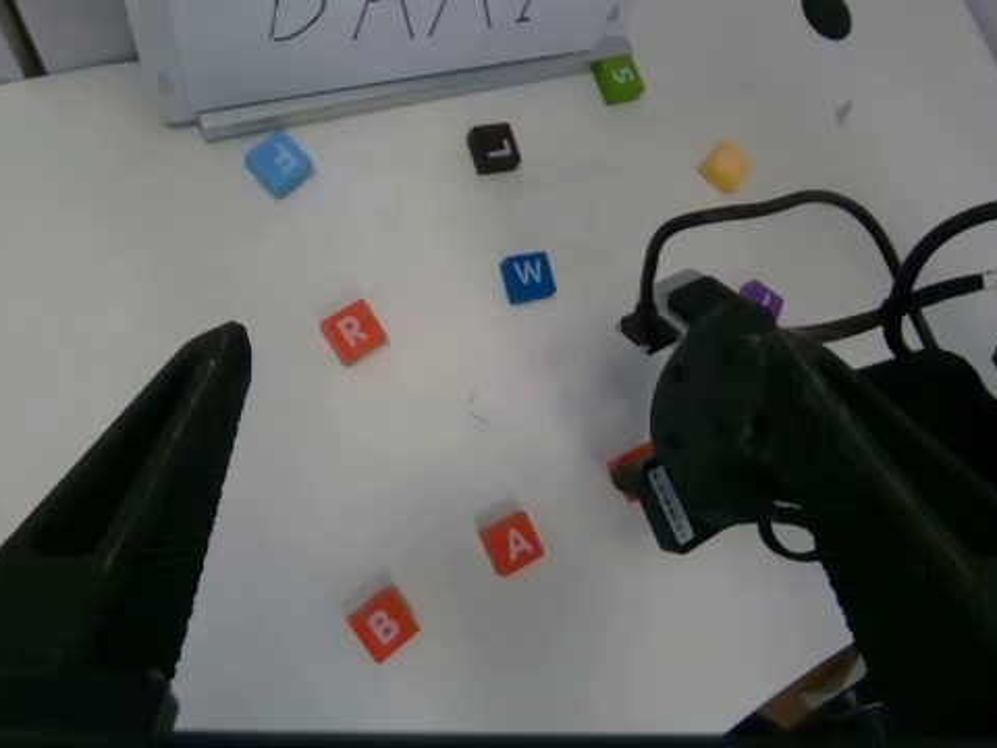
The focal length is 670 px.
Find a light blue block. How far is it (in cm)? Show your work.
Pixel: (277, 161)
Edges: (261, 142), (298, 186)
Apparent size = sqrt((298 - 261)^2 + (186 - 142)^2) = 57 px
Real size ≈ 3.5 cm
Depth = focal length * real size / apparent size = 670 * 3.5 / 57 = 41.1 cm
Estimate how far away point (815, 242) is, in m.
0.56
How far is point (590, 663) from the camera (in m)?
0.42
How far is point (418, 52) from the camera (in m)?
0.44
